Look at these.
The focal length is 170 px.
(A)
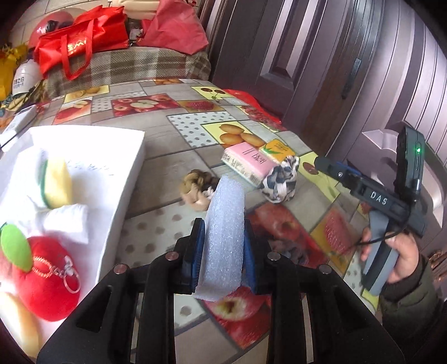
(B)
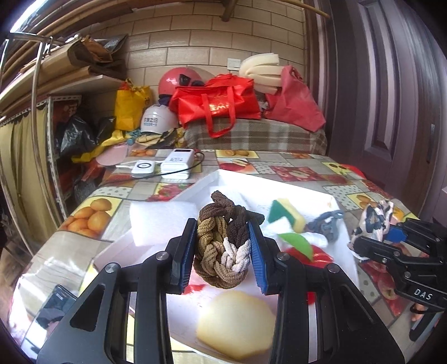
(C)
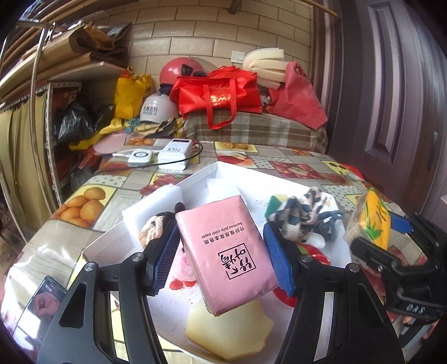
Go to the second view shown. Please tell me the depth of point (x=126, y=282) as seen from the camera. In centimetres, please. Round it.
6
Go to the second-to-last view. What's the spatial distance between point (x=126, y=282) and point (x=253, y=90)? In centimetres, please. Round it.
86
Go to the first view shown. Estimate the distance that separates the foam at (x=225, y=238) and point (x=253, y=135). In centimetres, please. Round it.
30
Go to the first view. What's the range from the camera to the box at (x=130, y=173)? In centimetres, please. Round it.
15
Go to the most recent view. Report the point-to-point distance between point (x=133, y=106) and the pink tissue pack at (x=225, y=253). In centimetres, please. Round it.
88
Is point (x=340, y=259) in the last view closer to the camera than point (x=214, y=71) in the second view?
yes
